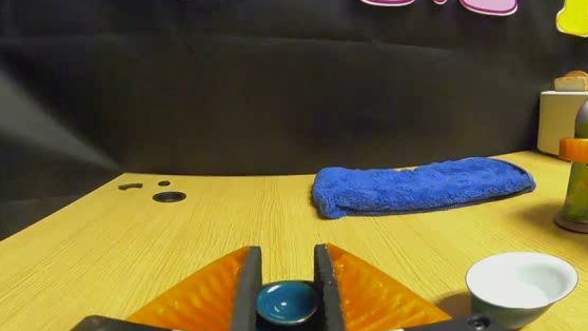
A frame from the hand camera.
In this picture, how far from the camera is the spot at <547, 92>? Report lengths in m. Answer: That's 0.605 m.
Calculate the distance from the dark blue teacup lid located at <288, 305> to the worktop located at <119, 256>. Report lengths in m. Answer: Estimated: 0.260 m.
How far back from the lens is the dark blue teacup lid located at <288, 305>? Report lengths in m. Answer: The dark blue teacup lid located at <288, 305> sits about 0.116 m away.
distance camera the spot at <195, 153>
Report lengths in m. Answer: The depth is 0.579 m.
Does the camera see the spot at <307, 55> at a greater distance than the worktop located at <119, 256>? Answer: yes
Tell which is farther away: the spot at <93, 279> or the spot at <268, 115>. Answer: Looks like the spot at <268, 115>.
How far would I have to move to get from the spot at <144, 220> to the spot at <268, 115> in a straight line? Report lengths in m. Answer: Around 0.282 m, point to point.
